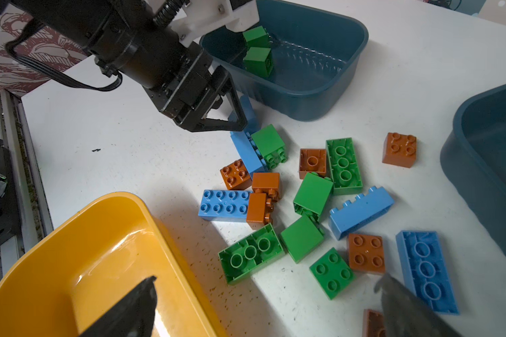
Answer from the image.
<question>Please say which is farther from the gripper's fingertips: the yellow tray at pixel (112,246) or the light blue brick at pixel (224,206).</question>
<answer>the yellow tray</answer>
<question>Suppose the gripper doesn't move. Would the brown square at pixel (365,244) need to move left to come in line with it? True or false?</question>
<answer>true</answer>
